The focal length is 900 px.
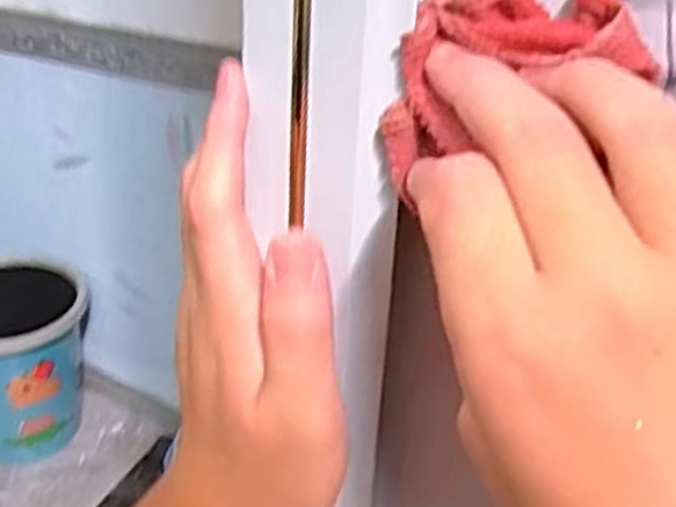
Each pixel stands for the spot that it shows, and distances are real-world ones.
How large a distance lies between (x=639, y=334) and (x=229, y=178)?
0.150 metres

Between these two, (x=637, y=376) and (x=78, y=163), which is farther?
(x=78, y=163)

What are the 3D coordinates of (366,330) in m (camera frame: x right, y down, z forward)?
(0.009, 0.029, 0.361)

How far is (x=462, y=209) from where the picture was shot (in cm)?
24.9

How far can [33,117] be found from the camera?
1354mm

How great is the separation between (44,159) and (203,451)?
1.159m

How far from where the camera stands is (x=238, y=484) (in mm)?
328

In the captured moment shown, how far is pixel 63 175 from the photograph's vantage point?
1.400 meters

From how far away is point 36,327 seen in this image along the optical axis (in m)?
1.358

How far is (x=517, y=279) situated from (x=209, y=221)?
0.124 meters

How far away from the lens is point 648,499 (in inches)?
9.15

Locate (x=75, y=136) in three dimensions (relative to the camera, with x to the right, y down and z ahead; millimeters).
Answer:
(-404, -180, 1336)

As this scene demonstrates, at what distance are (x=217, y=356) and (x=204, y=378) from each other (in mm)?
15

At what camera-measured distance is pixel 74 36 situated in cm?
124.5

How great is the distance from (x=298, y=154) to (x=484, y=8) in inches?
3.38

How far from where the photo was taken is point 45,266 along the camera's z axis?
139.3cm

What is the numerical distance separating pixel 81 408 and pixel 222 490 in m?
1.223

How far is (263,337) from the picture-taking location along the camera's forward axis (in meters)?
0.316

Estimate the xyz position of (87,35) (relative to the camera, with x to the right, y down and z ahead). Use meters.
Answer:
(-0.357, -0.312, 1.233)
